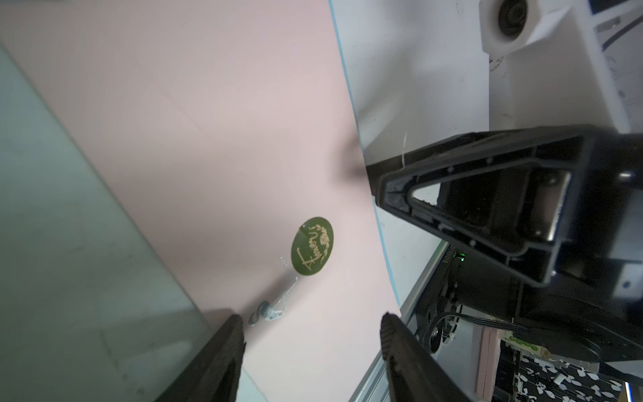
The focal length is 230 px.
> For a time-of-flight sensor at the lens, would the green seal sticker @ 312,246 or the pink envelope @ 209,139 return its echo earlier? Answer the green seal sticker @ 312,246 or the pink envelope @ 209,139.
the pink envelope
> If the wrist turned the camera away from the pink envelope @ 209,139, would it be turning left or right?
right
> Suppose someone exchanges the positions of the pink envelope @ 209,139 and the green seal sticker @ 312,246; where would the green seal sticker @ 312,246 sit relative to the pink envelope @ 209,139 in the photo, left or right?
left
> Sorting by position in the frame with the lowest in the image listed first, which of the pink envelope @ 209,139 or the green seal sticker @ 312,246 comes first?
the green seal sticker
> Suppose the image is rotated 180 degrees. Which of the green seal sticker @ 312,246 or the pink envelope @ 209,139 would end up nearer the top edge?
the green seal sticker
